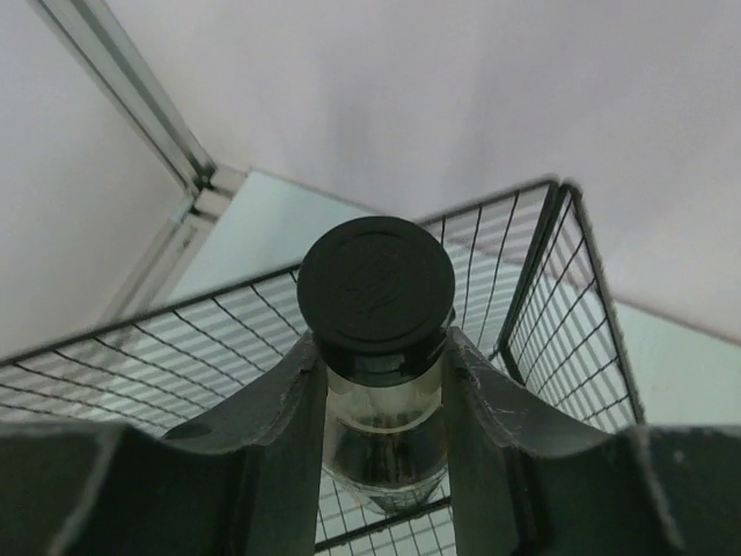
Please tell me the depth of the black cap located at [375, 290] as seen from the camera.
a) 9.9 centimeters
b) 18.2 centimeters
a
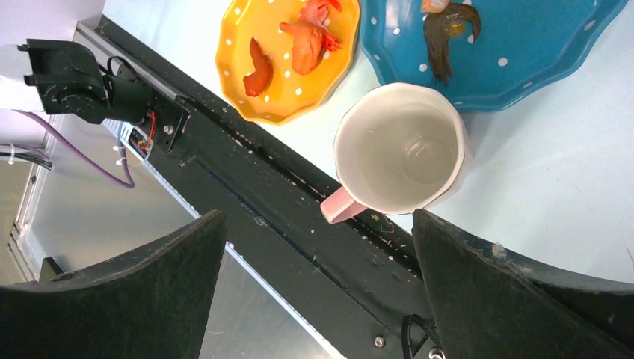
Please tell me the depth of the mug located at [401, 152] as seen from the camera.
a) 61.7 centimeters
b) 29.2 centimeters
b
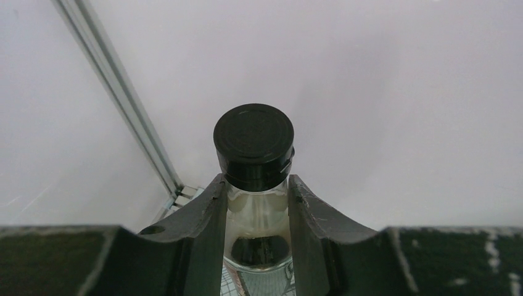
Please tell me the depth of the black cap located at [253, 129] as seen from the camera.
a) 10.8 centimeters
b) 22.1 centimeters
a
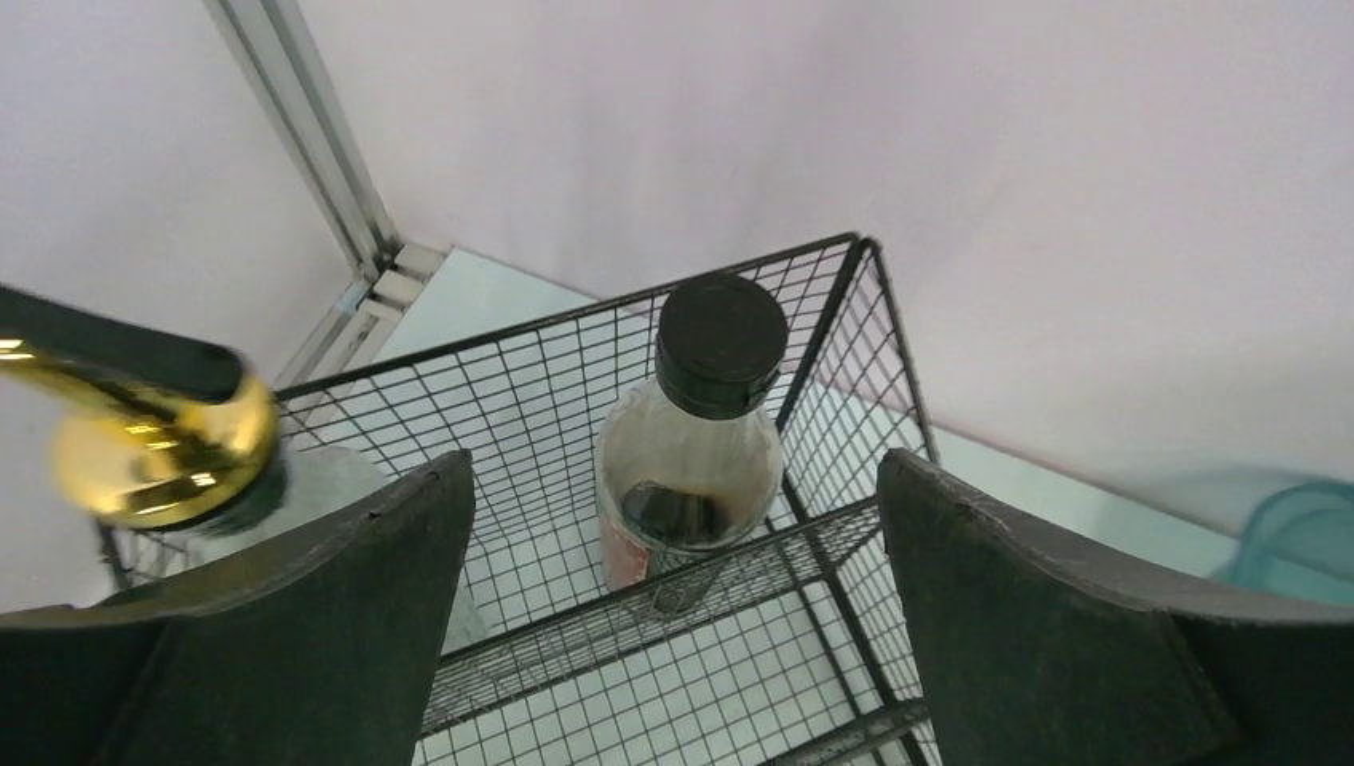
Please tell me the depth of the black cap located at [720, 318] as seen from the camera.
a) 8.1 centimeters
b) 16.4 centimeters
b
